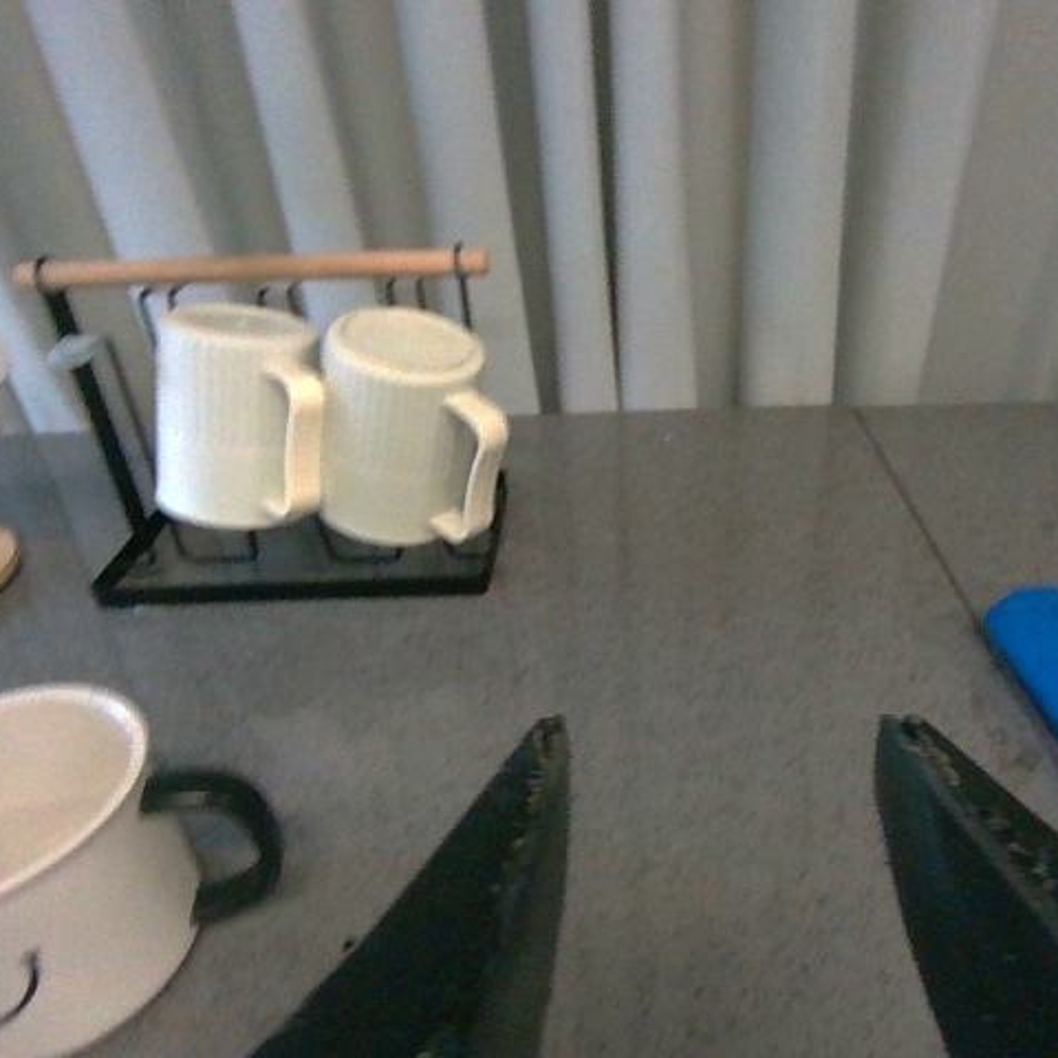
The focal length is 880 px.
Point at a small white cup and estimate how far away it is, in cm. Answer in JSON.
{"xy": [239, 391], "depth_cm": 41.8}
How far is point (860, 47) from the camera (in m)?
0.605
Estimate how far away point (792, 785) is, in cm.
37.4
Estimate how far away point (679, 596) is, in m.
0.496
